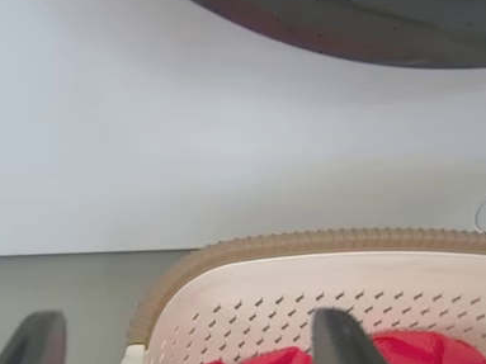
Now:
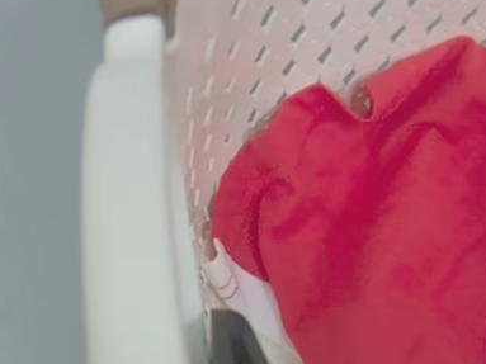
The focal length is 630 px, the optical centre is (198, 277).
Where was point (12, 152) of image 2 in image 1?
out of view
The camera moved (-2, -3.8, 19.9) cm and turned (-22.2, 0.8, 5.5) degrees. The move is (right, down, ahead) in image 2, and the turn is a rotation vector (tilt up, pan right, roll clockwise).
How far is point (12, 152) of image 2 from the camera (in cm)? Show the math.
In image 1: out of view, so can't triangulate
Depth by eye ≈ 25.0 cm
